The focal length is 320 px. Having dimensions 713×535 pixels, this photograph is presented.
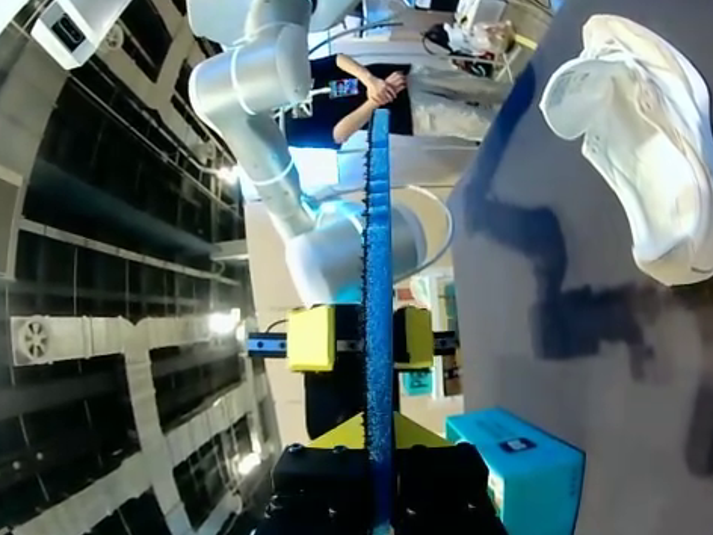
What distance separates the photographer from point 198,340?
5.38 m

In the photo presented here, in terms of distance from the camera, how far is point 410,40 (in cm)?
237.4

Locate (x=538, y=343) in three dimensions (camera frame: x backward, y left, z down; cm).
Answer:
(-49.3, -32.4, 13.3)

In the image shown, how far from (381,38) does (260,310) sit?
267.5 cm

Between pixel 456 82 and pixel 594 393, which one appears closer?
pixel 594 393

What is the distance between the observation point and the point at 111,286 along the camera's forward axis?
3.59m

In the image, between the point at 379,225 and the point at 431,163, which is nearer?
the point at 379,225

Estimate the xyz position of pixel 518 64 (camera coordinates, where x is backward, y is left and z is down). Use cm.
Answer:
(-159.3, -102.3, -137.3)

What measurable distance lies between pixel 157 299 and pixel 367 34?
476.3cm

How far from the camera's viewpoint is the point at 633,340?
25.6 cm

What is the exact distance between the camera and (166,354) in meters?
4.55

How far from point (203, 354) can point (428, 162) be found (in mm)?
5283

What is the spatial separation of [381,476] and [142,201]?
551.4 centimetres

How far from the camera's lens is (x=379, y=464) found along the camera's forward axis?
0.07 metres

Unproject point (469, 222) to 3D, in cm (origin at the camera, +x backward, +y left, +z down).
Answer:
(-85.1, -31.3, -12.8)

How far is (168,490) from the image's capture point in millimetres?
3645

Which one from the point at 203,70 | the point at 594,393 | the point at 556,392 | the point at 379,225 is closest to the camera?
the point at 379,225

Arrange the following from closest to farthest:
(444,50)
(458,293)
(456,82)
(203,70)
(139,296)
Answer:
(203,70) < (458,293) < (456,82) < (444,50) < (139,296)

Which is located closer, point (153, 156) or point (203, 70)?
point (203, 70)

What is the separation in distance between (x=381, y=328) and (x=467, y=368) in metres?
0.95

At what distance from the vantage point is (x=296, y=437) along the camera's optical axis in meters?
2.42

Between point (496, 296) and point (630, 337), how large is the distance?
42.8 centimetres

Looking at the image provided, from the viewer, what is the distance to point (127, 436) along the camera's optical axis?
329.2cm
